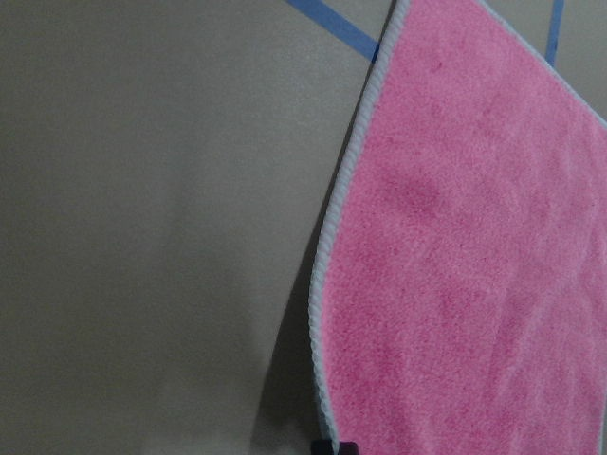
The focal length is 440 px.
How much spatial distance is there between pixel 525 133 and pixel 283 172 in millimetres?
157

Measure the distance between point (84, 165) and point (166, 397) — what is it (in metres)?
0.080

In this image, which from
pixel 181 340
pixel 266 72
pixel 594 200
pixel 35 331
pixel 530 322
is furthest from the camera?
pixel 594 200

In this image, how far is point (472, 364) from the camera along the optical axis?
216mm

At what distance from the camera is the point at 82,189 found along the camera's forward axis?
0.137 meters

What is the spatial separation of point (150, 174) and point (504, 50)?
20.6 centimetres

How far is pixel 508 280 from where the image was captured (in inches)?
9.18

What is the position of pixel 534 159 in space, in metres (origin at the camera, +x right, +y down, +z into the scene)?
(0.132, -0.040, 0.251)

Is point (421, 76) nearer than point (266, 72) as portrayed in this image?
No

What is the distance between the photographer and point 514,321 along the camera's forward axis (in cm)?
23.4

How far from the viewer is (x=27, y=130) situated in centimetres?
13.0

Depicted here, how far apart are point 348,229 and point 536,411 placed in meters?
0.158

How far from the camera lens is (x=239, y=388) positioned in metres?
0.160

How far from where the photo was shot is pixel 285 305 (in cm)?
17.1

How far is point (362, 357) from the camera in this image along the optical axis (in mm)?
183

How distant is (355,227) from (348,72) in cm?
6.7

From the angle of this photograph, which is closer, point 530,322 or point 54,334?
point 54,334

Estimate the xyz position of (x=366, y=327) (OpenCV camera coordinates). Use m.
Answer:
(0.026, 0.041, 0.185)

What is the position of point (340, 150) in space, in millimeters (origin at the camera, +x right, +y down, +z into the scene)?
(16, -34, 187)

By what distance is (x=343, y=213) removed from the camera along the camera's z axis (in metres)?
0.183

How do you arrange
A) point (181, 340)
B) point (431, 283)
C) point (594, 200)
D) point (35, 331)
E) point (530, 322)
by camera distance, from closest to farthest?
point (35, 331), point (181, 340), point (431, 283), point (530, 322), point (594, 200)

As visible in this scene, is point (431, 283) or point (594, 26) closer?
point (431, 283)

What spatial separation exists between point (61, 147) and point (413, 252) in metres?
0.145
